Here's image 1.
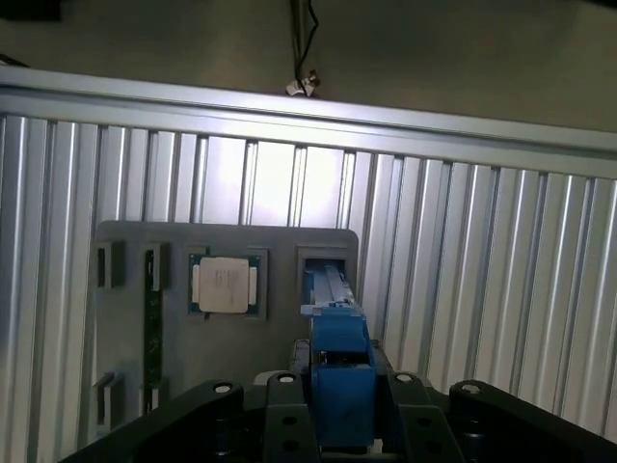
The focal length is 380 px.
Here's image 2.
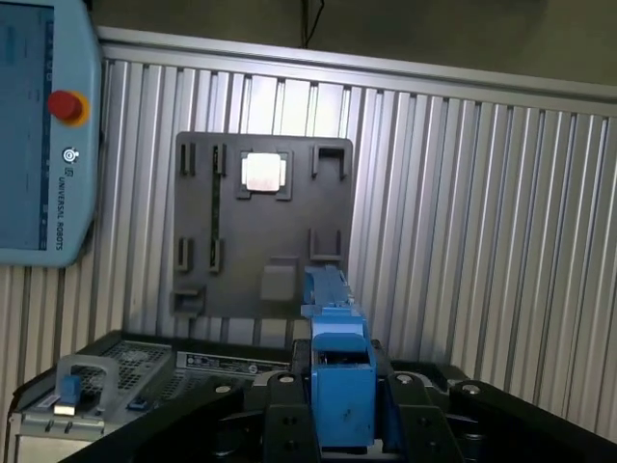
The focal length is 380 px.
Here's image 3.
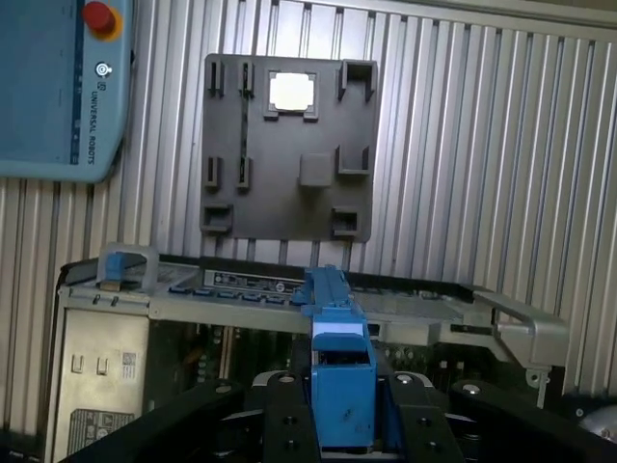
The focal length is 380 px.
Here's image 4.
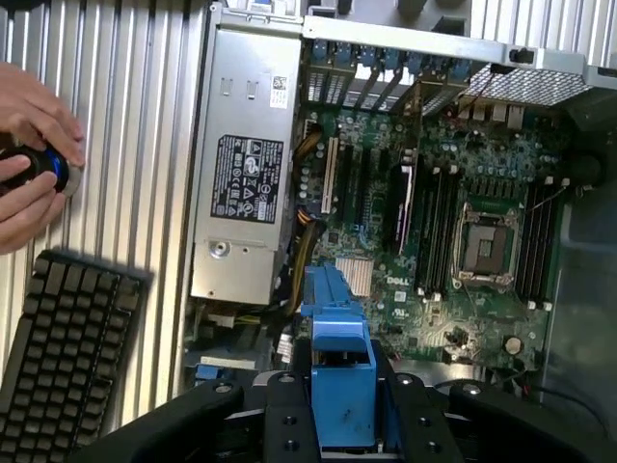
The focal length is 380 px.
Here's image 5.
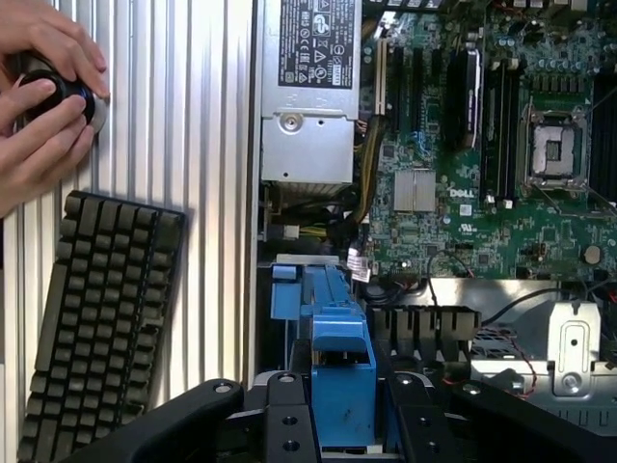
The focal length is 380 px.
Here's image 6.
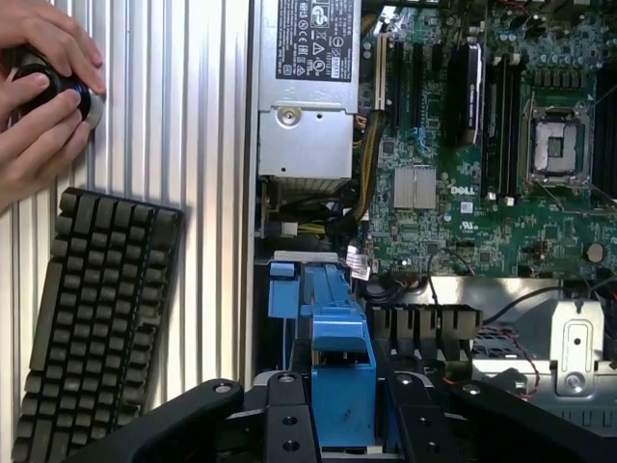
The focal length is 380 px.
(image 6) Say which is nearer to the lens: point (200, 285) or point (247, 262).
That's point (247, 262).

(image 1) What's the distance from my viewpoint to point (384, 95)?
That's 1.078m.

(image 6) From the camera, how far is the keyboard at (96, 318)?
The camera is 0.395m from the keyboard at (96, 318).

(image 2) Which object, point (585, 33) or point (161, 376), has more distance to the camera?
Point (585, 33), I'd say.

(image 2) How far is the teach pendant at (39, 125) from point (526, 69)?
Approximately 1.385m.

